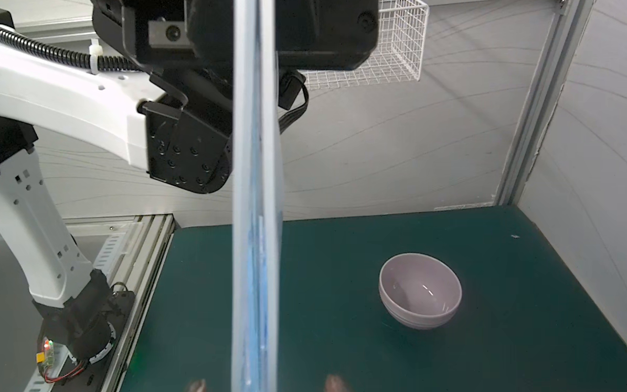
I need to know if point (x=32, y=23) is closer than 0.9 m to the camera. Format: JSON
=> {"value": true}
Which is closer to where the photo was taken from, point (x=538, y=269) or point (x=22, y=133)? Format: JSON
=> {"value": "point (x=22, y=133)"}
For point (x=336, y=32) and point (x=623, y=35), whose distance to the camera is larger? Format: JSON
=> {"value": "point (x=623, y=35)"}
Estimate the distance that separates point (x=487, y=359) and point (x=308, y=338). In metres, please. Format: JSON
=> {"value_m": 0.256}
